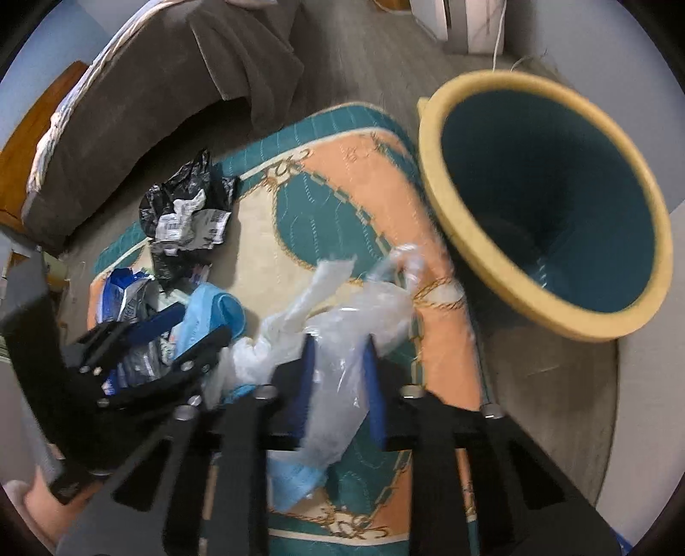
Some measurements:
<question>How far is pixel (412, 119) from me, looking through this camera? Reply in plain English.</question>
<answer>Approximately 50.0 centimetres.</answer>
<question>What is the distance between pixel (498, 361) and the bin located at (467, 240), measured point to point? Reply in plain English.</question>
<answer>Somewhere around 29.7 centimetres.</answer>
<question>between the bin located at (467, 240) and pixel (171, 161) which is further from camera
Reply in plain English.</question>
<answer>The more distant is pixel (171, 161).</answer>
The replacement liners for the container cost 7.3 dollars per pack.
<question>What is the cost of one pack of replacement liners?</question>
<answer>One pack of replacement liners costs 7.3 dollars.</answer>
<question>please estimate depth for pixel (498, 361)
Reply in plain English.</question>
<answer>Its depth is about 33.2 centimetres.</answer>
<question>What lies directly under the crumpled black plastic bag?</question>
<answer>A patterned mat</answer>
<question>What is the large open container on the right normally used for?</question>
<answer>Holding rubbish</answer>
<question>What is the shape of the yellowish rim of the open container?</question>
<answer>Round</answer>
